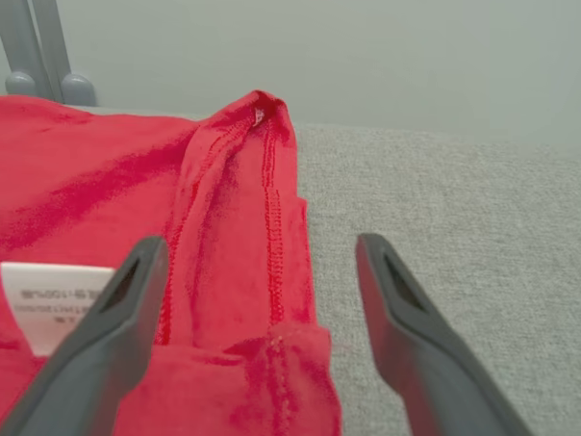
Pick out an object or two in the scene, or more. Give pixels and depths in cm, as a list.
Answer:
- white label [47,300]: 11.2 cm
- stitched side hem [271,250]: 18.2 cm

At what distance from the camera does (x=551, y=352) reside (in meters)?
0.169

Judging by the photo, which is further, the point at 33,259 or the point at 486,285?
the point at 486,285

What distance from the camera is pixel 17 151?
0.219 metres

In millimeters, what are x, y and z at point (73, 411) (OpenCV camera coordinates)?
(-30, 27, 65)

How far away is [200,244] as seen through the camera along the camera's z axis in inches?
6.89

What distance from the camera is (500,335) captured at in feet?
0.565

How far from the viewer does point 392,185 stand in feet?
0.769

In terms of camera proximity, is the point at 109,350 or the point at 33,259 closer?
the point at 109,350

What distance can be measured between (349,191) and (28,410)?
180 millimetres

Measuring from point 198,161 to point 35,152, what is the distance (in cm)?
8.2

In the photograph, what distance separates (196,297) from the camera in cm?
16.0

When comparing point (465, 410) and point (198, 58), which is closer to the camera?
point (465, 410)

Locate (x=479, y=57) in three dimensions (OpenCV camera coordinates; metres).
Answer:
(0.210, -0.179, 0.549)

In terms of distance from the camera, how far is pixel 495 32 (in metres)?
0.531

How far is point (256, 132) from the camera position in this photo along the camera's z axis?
252 mm

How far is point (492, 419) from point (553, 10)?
56.6 centimetres

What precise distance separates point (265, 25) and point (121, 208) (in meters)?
0.392
